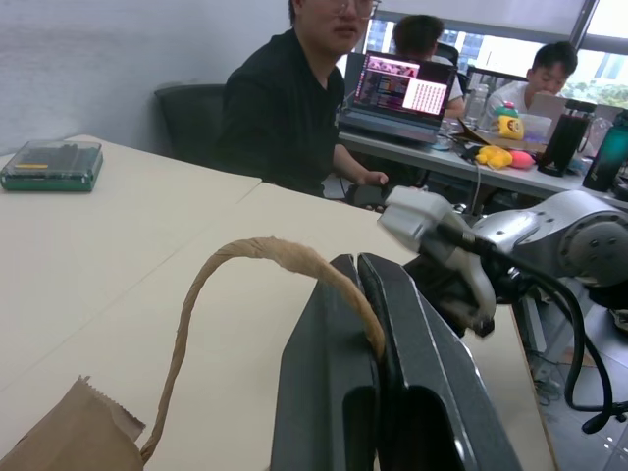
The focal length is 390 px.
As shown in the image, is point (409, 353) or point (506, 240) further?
point (506, 240)

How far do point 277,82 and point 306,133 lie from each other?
14.3 cm

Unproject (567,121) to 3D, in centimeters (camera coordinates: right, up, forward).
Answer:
(77.0, 35.4, 116.0)

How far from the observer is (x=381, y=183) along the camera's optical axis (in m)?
1.133

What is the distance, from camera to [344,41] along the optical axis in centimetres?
89.9

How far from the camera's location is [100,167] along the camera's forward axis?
30.52 inches

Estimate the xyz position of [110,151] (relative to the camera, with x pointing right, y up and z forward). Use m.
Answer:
(-0.457, 0.195, 0.870)

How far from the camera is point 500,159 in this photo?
3.844 ft

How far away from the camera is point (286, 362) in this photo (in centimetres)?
6.8

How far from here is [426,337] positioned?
2.56 inches

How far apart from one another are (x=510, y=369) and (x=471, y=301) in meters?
0.171

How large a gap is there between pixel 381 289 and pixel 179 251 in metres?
0.500

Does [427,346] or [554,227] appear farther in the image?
[554,227]

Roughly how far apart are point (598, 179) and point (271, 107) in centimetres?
97.0

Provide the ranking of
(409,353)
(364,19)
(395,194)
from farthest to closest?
(364,19) > (395,194) > (409,353)

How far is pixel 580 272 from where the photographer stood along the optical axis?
30.9cm

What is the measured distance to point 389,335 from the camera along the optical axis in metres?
0.064

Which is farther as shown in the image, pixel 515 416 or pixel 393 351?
pixel 515 416

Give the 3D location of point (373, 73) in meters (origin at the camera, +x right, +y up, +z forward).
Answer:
(0.218, 0.597, 1.399)

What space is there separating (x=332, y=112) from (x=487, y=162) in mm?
539

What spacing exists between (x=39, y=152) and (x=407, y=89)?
3.712ft

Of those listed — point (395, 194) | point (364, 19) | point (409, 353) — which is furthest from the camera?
point (364, 19)

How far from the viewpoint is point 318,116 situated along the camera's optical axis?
3.254ft
